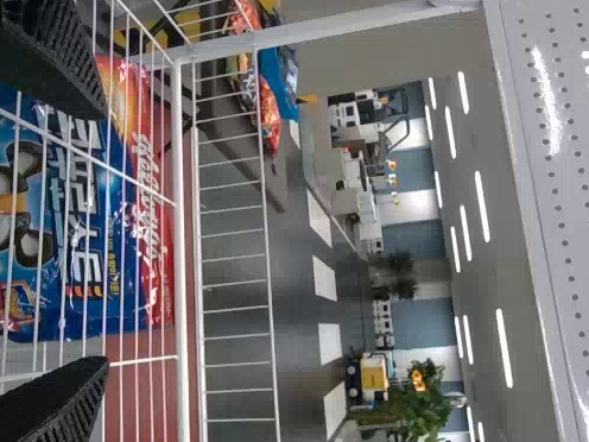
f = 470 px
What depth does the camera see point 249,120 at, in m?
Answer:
Approximately 1.406 metres.
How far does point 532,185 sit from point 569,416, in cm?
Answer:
It's about 20.2 centimetres.
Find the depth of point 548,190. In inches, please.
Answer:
The depth is 16.8 inches.
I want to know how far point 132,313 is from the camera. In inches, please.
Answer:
About 17.6 inches.
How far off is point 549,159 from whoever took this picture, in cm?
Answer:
Around 43.7 centimetres.
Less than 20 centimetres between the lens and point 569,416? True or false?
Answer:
false
